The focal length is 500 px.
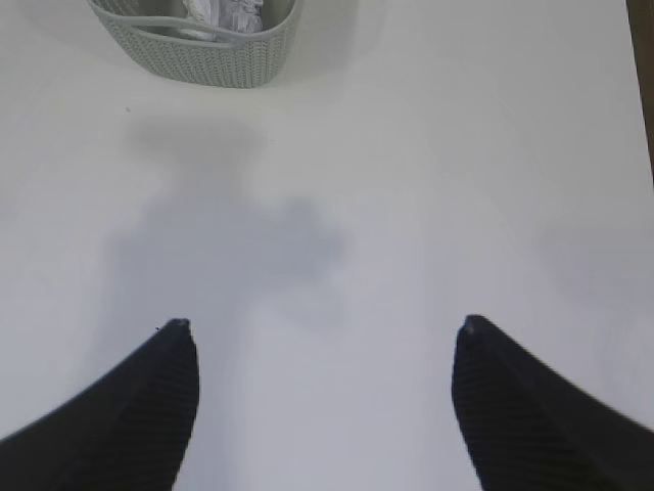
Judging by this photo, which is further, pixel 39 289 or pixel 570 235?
pixel 570 235

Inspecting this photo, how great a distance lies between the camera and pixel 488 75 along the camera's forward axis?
454 millimetres

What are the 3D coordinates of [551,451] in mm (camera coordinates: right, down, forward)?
(32, 33, 74)

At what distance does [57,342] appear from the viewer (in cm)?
36.0

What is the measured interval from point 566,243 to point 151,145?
34.8 centimetres

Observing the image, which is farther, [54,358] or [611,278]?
[611,278]

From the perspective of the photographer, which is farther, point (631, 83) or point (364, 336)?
point (631, 83)

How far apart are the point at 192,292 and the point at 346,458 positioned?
16.4 centimetres

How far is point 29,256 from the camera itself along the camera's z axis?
1.228ft

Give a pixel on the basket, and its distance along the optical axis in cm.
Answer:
(209, 57), 36.8 cm

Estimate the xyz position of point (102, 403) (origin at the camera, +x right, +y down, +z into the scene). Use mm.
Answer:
(-36, 28, 81)

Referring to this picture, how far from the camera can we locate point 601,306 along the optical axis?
1.322 feet

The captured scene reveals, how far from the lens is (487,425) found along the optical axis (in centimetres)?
9.9

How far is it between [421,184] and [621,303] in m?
0.185

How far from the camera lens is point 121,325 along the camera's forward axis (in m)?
0.367

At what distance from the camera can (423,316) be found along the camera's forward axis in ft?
1.271

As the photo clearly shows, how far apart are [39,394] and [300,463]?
0.615 feet

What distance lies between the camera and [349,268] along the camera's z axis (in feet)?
1.289
